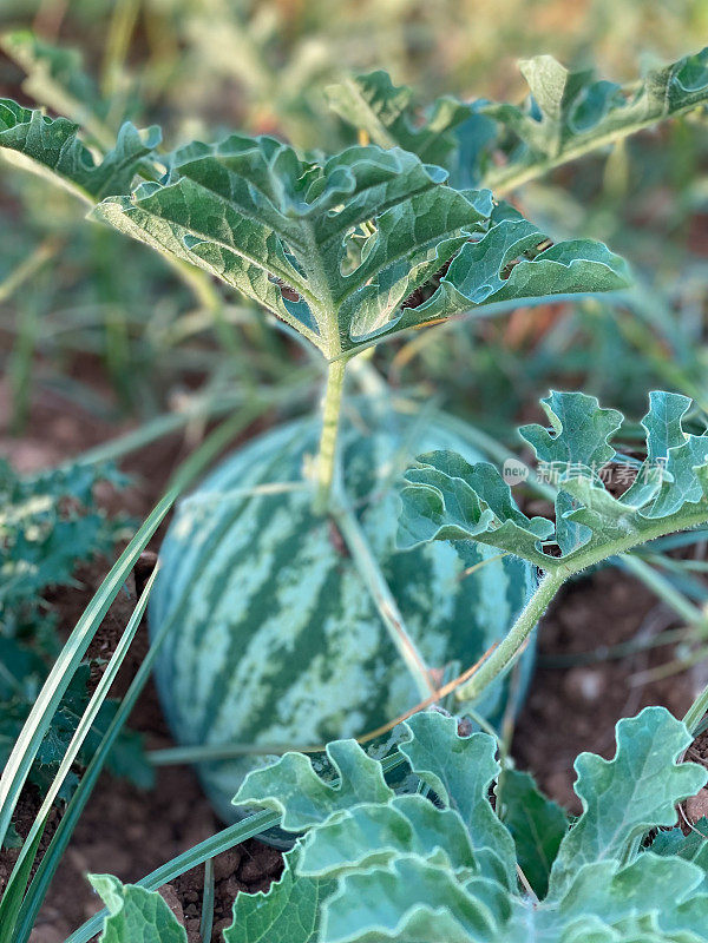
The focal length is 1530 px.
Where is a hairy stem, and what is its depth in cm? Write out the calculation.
Location: (382, 599)
Opposite edges: (338, 495), (430, 696)
Span in the image = √((430 - 338)² + (696 - 495)²) = 221 px
Actual span ≈ 8.6 cm
Depth = focal length × actual span / span in the image = 1530 × 8.6 / 221 = 59.5 cm
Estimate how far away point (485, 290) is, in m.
0.505
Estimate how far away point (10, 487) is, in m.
0.648
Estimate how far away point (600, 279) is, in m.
0.495
